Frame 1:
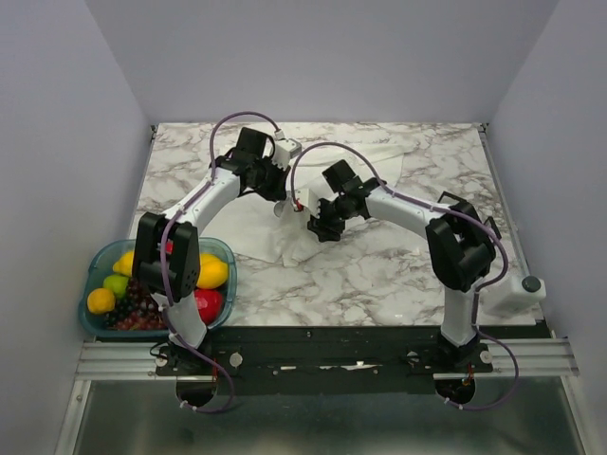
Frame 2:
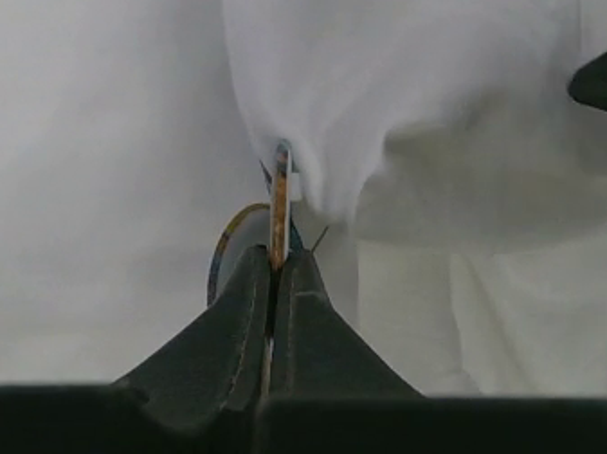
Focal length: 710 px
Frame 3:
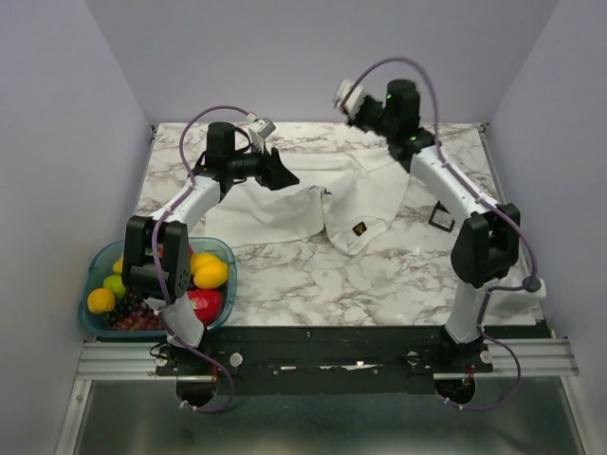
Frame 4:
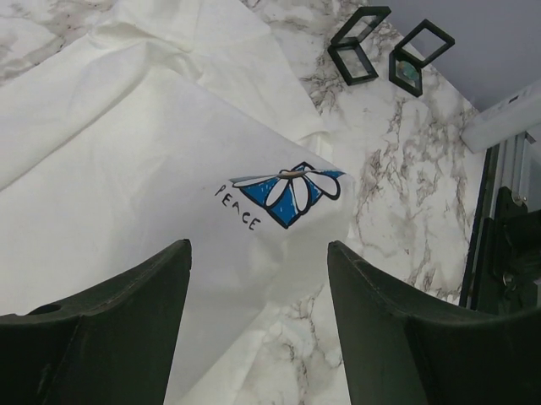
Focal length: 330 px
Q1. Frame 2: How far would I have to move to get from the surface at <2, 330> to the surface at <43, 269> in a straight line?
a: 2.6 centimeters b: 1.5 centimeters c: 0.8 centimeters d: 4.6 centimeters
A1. a

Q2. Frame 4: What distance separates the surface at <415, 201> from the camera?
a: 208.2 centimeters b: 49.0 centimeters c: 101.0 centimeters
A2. b

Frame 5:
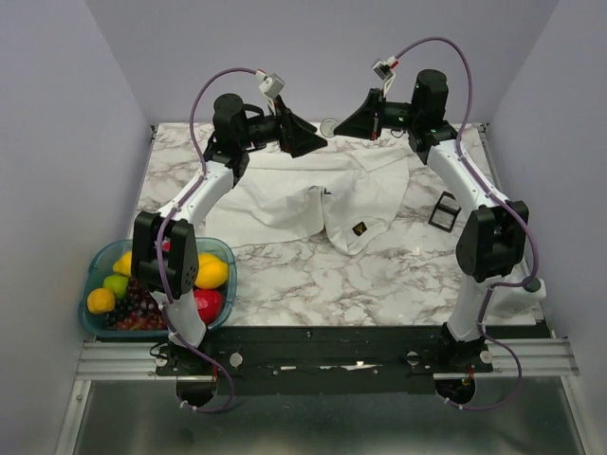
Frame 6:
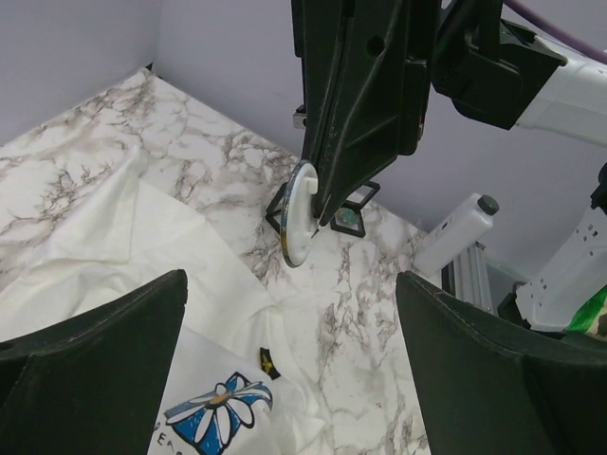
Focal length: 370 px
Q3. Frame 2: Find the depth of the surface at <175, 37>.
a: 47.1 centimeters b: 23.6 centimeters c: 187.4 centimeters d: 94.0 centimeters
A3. b

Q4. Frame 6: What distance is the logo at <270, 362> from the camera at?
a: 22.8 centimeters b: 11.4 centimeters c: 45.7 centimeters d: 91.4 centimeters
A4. c

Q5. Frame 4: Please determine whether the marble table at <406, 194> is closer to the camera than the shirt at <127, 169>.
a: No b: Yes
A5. a

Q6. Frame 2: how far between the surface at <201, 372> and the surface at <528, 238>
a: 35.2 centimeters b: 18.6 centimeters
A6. b

